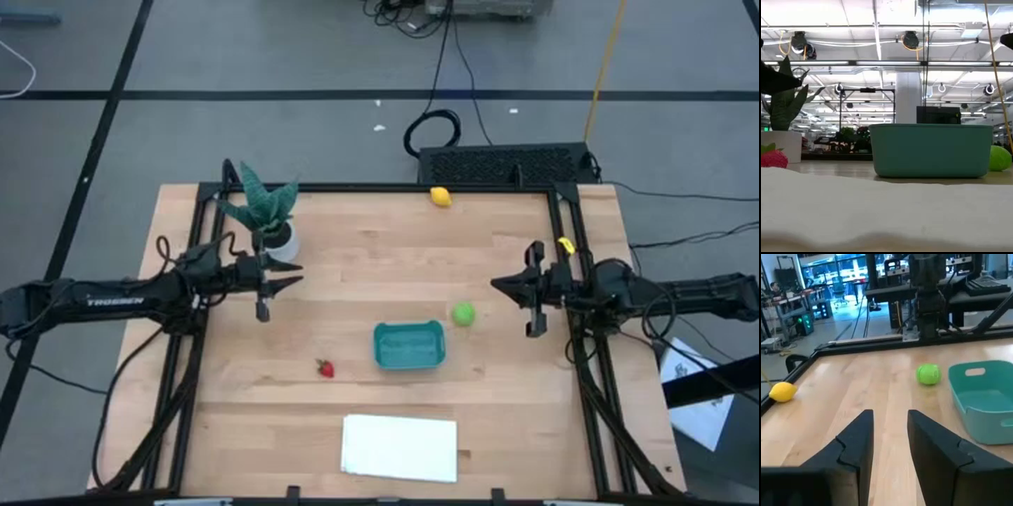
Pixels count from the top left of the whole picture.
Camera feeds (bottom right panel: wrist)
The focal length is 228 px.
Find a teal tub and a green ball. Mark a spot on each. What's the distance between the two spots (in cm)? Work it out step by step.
Teal tub: pixel (1002, 397), depth ≈ 37.5 cm
Green ball: pixel (928, 374), depth ≈ 44.4 cm
Gap across the image ≈ 11.4 cm
Depth gap = 44.4 - 37.5 = 6.9 cm
Straight-line distance = √(gap across the image² + depth gap²) = √(11.4² + 6.9²) = 13.3 cm
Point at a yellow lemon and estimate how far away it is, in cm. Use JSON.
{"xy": [782, 391], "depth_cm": 47.2}
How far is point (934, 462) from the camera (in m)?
0.074
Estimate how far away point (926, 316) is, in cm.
66.2
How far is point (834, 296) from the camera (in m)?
4.833
